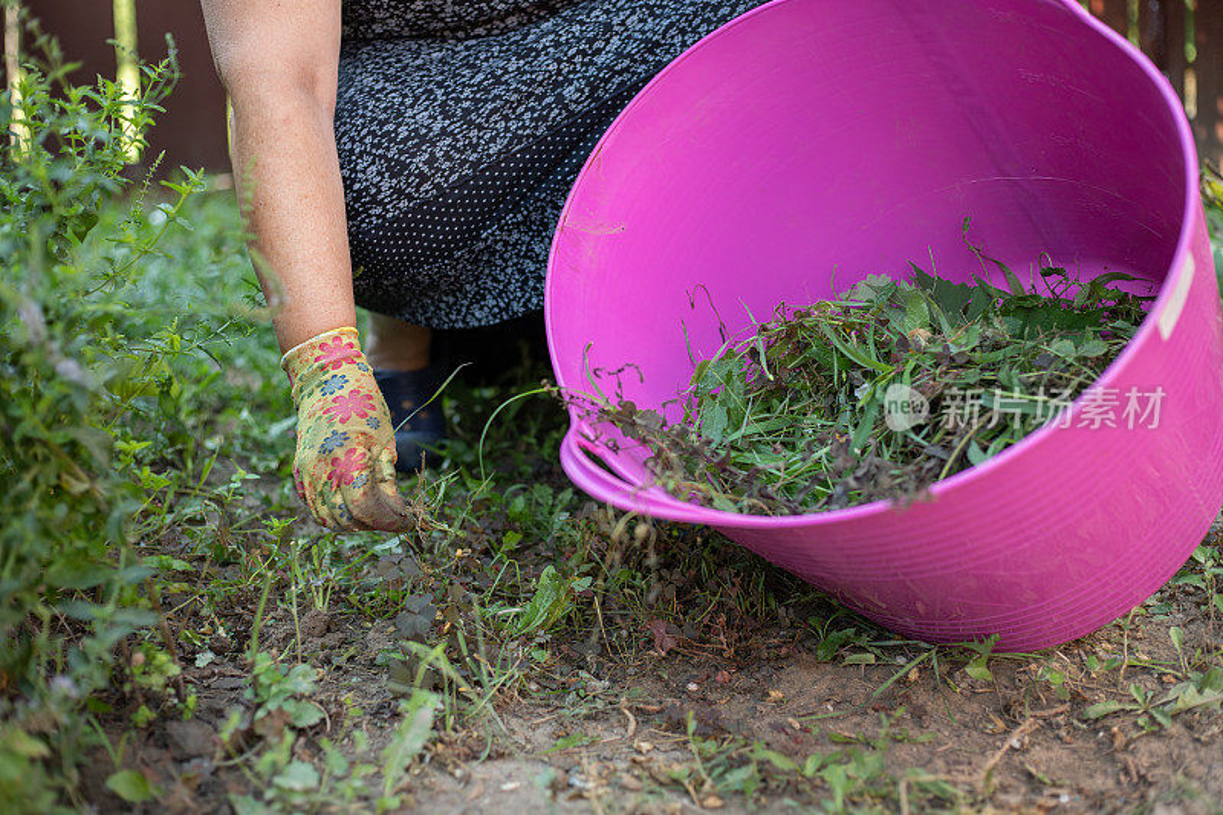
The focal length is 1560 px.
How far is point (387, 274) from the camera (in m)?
1.385
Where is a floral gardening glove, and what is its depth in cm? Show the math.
Position in the image: (343, 436)
Edges: (321, 334), (363, 528)
Size in pixels = √((363 − 321)² + (528 − 334)²) = 198 px
Actual size ≈ 14.0 cm
Depth = focal length × actual size / size in pixels = 1560 × 14.0 / 198 = 110.3 cm
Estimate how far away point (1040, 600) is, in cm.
101.7
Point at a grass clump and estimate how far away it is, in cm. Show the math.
Position in the image: (888, 392)
Edges: (650, 461), (1141, 318)
Size in pixels = √((1141 − 650)² + (461 − 318)²) = 511 px
Actual size ≈ 37.4 cm
Depth = focal length × actual size / size in pixels = 1560 × 37.4 / 511 = 114.2 cm
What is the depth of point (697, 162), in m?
1.269
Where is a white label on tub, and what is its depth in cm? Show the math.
Position in the image: (1177, 298)
Edges: (1164, 338), (1193, 256)
Size in pixels = √((1193 − 1164)² + (338 − 256)²) = 87 px
Actual size ≈ 5.0 cm
Depth = focal length × actual size / size in pixels = 1560 × 5.0 / 87 = 89.7 cm
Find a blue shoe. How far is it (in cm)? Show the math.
Position in the image: (411, 418)
Edges: (405, 370), (419, 470)
Size in pixels = √((419 − 405)² + (470 − 370)²) = 101 px
Actual size ≈ 9.8 cm
Depth = focal length × actual size / size in pixels = 1560 × 9.8 / 101 = 151.4 cm
